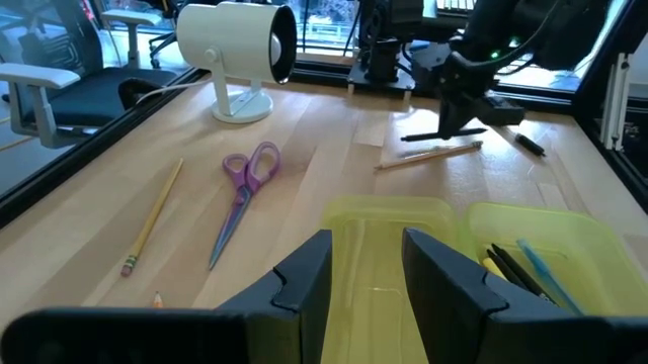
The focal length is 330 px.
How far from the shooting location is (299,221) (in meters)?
0.373

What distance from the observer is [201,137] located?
50.3 centimetres

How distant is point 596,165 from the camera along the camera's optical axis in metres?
0.484

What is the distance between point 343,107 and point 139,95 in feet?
1.189

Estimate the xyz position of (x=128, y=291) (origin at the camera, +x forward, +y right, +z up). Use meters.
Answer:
(0.296, -0.181, -0.097)

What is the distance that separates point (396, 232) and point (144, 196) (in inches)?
11.90

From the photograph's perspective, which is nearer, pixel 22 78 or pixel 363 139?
pixel 363 139

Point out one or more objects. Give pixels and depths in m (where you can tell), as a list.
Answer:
- box (406, 228)
- wood-coloured pencil (430, 155): 0.481 m

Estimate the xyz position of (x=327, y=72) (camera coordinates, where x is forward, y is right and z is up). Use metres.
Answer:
(0.688, 0.001, 0.239)

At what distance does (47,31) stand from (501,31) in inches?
72.50

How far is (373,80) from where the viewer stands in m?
0.641

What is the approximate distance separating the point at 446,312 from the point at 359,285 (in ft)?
0.810

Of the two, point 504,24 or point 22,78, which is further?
point 22,78

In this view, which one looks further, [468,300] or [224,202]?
[224,202]

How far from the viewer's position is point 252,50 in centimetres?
44.9

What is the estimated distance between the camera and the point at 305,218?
0.376 meters

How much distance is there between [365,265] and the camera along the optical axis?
1.080 ft

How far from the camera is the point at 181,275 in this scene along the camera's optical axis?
0.312 meters
